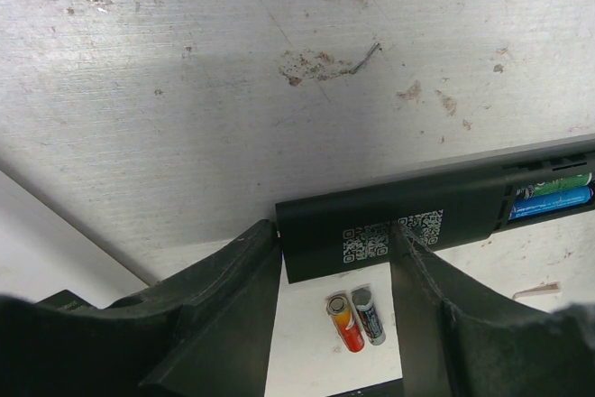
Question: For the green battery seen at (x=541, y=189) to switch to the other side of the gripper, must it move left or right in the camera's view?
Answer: left

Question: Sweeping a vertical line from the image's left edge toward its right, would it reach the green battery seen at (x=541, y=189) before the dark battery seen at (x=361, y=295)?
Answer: no

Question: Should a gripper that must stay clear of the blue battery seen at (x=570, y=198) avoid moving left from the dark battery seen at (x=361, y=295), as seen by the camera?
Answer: no

